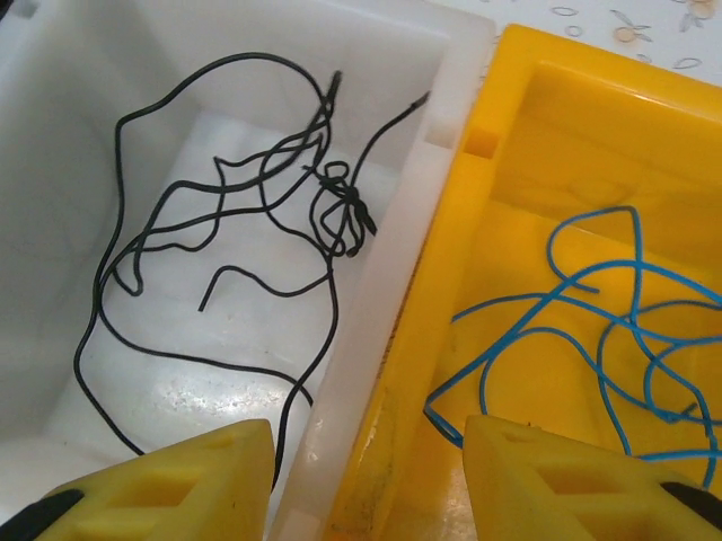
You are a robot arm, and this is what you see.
> how far away is the surface at 172,168 from the surface at 88,419
In millimetres, please. Answer in a sentence.
A string stretched from the surface at 88,419 to the surface at 172,168 would measure 104mm.
> How much distance separates the camera from the surface at 172,168? In millimetres, please. Answer in a sentence.
Judging by eye, the surface at 172,168 is 185mm from the camera.
> What's the depth to the surface at 112,313? In millimetres, please. Answer in a sentence.
From where the picture was taken, the surface at 112,313 is about 172mm away.
> How far off is the surface at 225,141 from whoever took this picture? In millimetres, please. Answer in a sentence.
The camera depth at the surface at 225,141 is 186mm.
